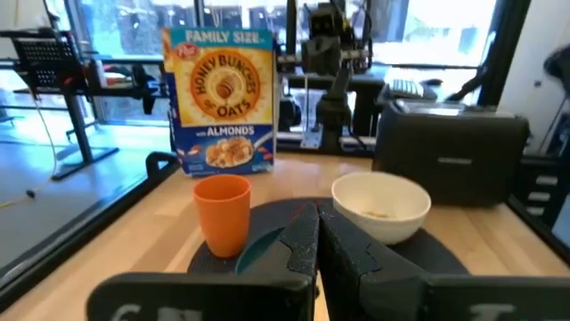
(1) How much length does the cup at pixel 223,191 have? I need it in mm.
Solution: It comes to about 120 millimeters.
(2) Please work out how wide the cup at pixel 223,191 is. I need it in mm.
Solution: About 68 millimeters across.
